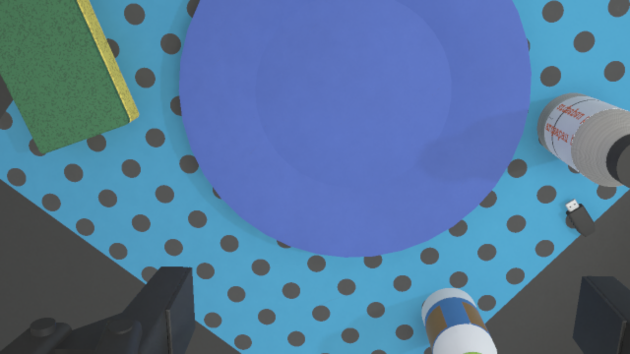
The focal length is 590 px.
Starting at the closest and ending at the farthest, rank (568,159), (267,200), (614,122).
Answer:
(614,122)
(568,159)
(267,200)

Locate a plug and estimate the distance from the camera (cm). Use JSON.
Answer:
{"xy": [580, 217], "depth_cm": 43.5}

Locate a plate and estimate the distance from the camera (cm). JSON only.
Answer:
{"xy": [354, 114], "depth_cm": 41.9}

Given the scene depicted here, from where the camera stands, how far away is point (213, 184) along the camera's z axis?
42.4 cm

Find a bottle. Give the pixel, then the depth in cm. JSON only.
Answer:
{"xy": [588, 137], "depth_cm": 34.8}

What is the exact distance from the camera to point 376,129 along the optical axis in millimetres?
422

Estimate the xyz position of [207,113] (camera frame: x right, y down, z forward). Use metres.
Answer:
(-0.076, -0.045, 0.412)

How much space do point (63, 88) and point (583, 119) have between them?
1.108 ft

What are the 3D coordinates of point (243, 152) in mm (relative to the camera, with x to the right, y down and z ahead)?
(-52, -17, 423)

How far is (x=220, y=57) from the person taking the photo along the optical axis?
0.40 m

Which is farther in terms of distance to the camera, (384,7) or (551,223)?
(551,223)

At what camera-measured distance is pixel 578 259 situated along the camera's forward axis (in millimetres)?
453

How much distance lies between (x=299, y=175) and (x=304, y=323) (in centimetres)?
12.7

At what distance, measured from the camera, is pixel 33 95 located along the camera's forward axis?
39.6 centimetres

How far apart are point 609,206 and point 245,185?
273 mm

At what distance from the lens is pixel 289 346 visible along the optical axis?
48.1cm

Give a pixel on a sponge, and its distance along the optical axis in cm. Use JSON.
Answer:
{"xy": [61, 72], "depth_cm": 39.1}

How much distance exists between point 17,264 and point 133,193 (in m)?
0.12

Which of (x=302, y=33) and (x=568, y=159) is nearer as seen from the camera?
(x=568, y=159)

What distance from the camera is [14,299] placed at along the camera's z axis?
18.68 inches

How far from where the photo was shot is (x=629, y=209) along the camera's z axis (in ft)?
1.45
